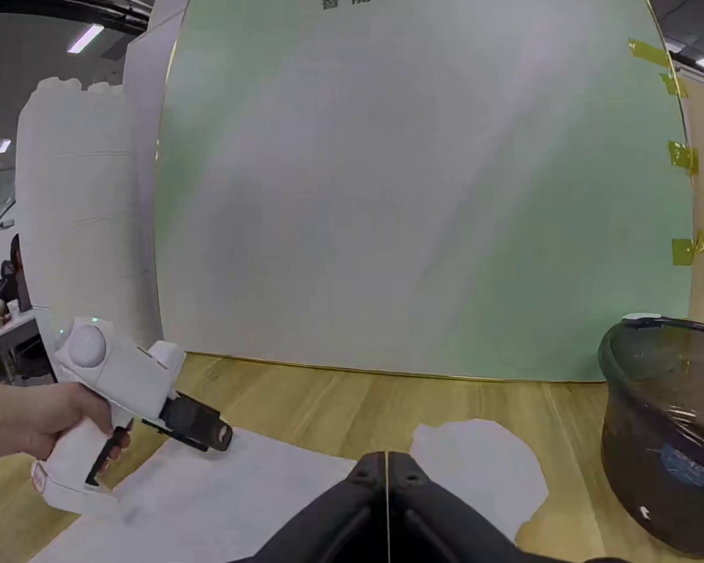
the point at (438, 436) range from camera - 37.7 centimetres
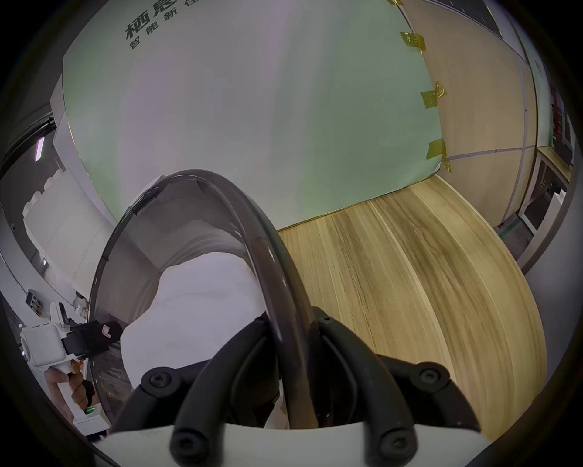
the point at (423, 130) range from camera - 33.0 centimetres
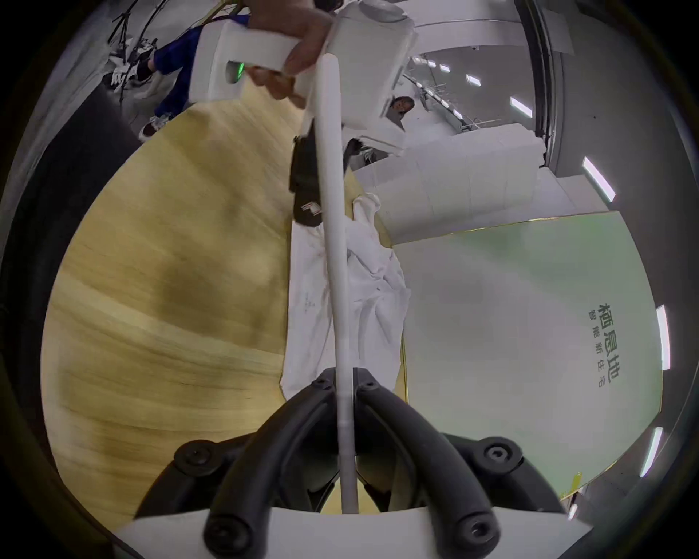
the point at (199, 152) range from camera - 14.4 centimetres
